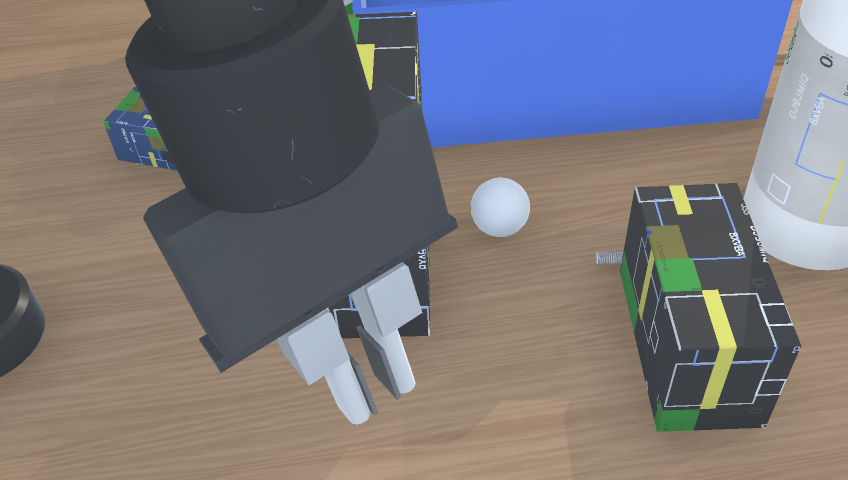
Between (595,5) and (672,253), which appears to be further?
(595,5)

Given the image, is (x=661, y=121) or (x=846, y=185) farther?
(x=661, y=121)

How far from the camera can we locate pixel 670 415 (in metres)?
0.47

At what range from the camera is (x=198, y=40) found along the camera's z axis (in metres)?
0.26

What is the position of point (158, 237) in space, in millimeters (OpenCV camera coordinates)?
(-89, -1, 291)

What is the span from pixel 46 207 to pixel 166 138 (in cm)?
40.7

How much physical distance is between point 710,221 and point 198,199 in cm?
30.8

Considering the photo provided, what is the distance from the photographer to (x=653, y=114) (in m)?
0.66

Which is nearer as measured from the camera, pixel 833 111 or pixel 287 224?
pixel 287 224

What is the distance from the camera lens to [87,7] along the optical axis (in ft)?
2.72

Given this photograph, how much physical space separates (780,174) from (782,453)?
0.17 metres

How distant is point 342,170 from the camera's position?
0.28 metres

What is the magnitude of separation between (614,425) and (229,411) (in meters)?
0.22

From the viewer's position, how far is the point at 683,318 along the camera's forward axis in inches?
17.41

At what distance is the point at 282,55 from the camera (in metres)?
0.25

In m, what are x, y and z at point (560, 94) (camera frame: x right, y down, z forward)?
(0.100, -0.106, 0.637)

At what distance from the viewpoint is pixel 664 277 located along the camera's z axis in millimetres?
462
